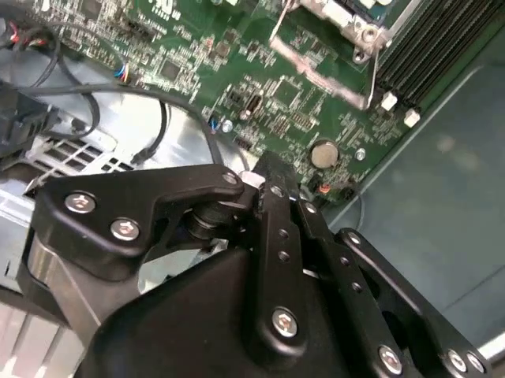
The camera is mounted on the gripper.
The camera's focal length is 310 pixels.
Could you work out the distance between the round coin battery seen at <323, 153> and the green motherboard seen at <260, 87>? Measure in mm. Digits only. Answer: 67
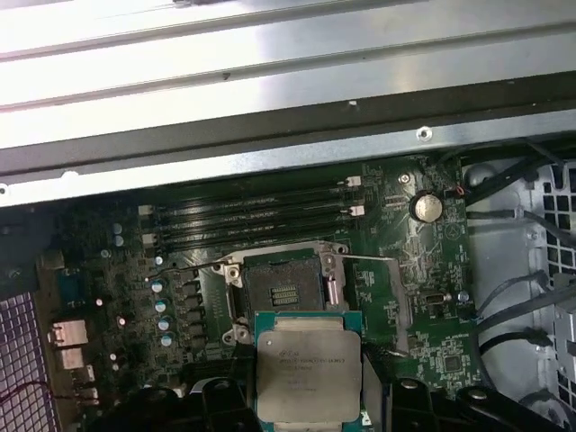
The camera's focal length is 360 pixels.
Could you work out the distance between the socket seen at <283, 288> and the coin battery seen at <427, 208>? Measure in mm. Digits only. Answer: 122
